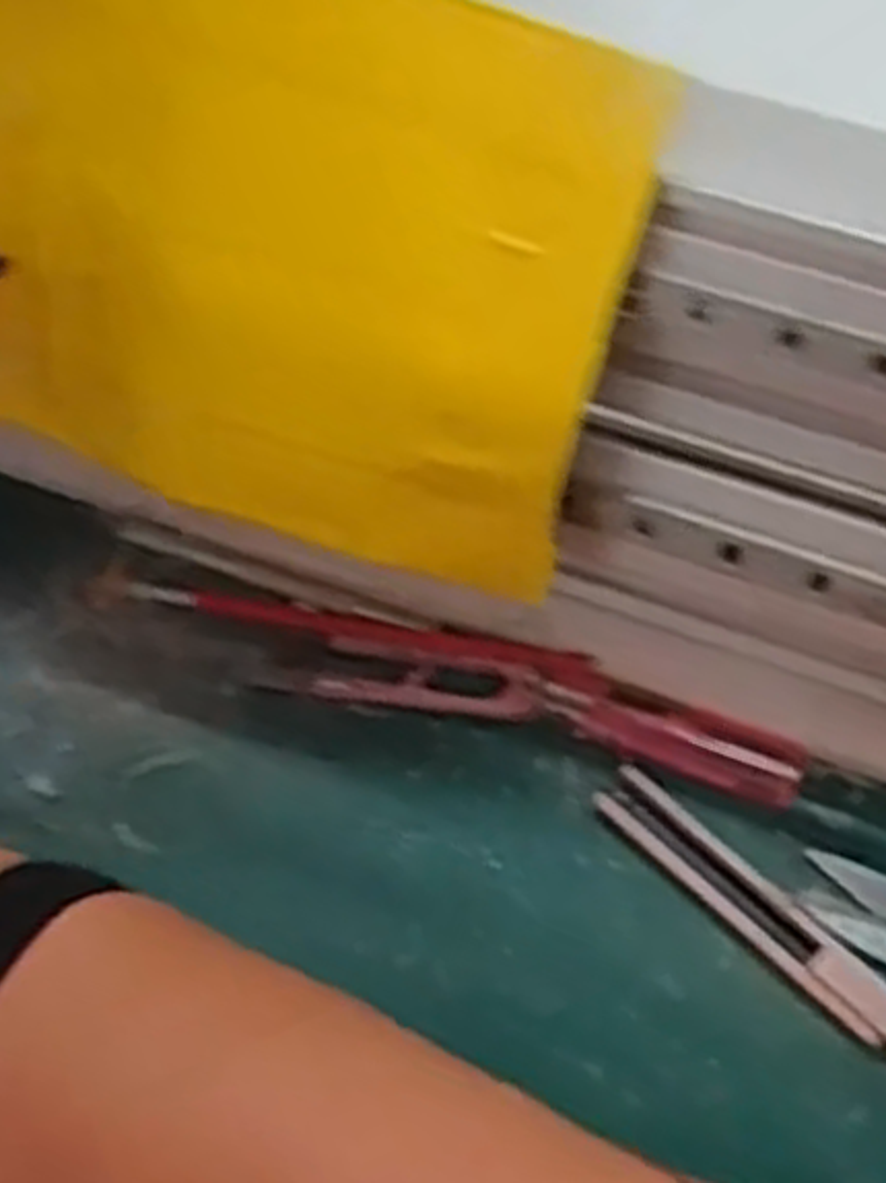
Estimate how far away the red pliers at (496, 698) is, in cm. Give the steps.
Edge pixels: (134, 596), (795, 749)
Physical size across the view ~ 19.9 cm
Size in pixels = sqrt((795 - 134)**2 + (749 - 596)**2) = 678 px
Focal length ~ 1600 px
Distance = focal length * physical size / size in pixels = 1600 * 19.9 / 678 = 47.0 cm
